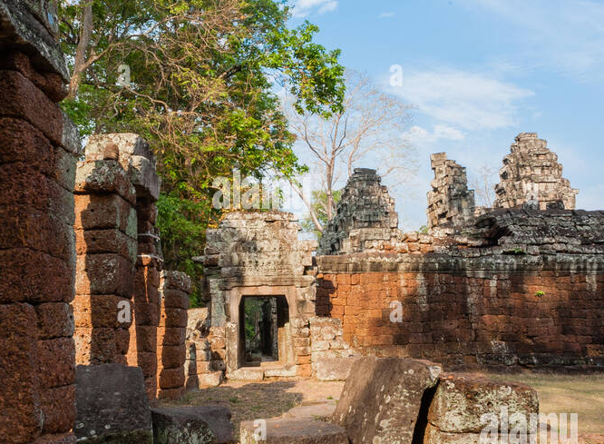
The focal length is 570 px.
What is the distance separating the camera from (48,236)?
4.73 m

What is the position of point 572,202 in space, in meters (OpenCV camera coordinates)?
(11.95, -0.86, 26.45)

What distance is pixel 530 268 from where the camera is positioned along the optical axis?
1771 centimetres

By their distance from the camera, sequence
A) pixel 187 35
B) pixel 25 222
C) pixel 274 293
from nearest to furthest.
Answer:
pixel 25 222 → pixel 274 293 → pixel 187 35

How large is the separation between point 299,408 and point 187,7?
1419cm

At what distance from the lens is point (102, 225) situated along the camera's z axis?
7.23 meters

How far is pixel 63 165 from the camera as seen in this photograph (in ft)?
17.3

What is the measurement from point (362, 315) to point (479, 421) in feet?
38.3

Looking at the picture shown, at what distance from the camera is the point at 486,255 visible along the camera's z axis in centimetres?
1754

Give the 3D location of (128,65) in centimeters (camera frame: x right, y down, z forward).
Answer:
(-596, -530, 1922)

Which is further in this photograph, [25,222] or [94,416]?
[94,416]

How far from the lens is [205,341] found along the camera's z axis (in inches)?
570

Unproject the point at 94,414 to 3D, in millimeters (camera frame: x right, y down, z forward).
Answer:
(-2064, 1906, 5476)

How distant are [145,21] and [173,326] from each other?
538 inches

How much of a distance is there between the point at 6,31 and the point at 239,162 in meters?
14.9

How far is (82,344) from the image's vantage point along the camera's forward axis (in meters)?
6.89

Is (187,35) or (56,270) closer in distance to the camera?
(56,270)

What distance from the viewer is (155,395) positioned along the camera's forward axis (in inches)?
353

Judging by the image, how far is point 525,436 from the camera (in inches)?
190

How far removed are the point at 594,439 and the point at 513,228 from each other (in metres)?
12.5

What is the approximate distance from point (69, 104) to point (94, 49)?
9.13 ft

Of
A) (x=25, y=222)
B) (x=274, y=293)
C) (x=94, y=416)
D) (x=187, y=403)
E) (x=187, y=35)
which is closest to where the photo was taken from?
(x=25, y=222)

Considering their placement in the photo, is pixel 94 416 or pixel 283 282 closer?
pixel 94 416
